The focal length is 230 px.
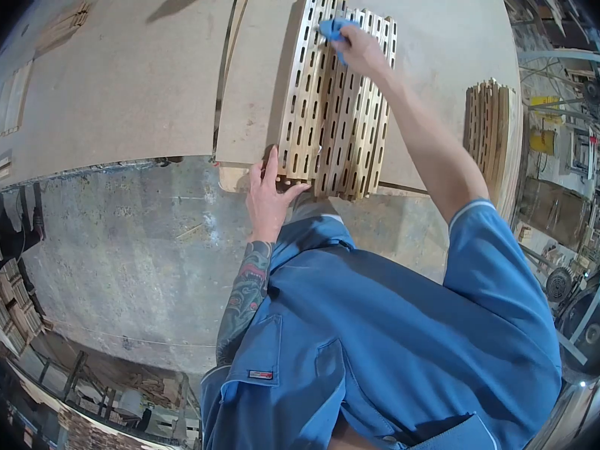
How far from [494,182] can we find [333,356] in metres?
0.625

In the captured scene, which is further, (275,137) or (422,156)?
(275,137)

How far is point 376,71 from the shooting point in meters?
0.278

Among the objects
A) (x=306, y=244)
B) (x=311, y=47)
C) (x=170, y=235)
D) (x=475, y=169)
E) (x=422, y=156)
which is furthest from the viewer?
(x=170, y=235)

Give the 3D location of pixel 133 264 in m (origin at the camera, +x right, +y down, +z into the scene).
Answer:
(-1.180, 0.273, 1.297)

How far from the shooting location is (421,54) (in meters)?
0.413

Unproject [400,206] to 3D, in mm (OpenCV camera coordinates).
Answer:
(738, -138, 1578)

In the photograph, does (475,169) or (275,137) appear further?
(275,137)

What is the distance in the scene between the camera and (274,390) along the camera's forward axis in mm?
189

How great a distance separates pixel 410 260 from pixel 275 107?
1.762m

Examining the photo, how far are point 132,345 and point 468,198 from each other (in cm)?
239.7

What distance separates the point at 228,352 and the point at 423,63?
2.492ft

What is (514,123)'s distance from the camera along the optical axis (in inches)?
14.85

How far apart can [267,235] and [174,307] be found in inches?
57.73

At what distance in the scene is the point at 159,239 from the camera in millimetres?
1279

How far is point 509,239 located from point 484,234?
0.034m

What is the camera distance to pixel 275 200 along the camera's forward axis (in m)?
0.398

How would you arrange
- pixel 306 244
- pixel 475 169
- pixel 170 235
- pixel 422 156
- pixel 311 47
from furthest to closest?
1. pixel 170 235
2. pixel 306 244
3. pixel 311 47
4. pixel 422 156
5. pixel 475 169

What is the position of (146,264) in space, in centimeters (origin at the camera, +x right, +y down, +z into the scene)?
(-105.5, 26.8, 130.2)

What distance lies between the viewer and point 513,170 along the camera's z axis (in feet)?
1.444

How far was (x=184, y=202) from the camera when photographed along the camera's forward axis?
125.1cm

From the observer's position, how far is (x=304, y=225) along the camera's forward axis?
609mm

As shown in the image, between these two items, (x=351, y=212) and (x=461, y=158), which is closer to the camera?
(x=461, y=158)
